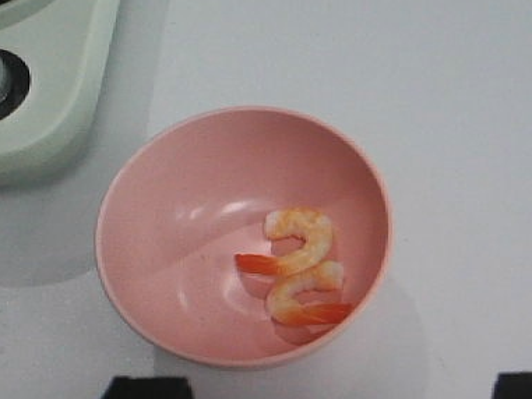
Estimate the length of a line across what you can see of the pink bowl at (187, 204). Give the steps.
Physical size ≈ 13.4 cm
Edges: (95, 237), (390, 237)
Apparent size = 390 - 95 = 295 px
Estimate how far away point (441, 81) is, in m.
0.432
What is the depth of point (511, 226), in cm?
38.2
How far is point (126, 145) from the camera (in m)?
0.409
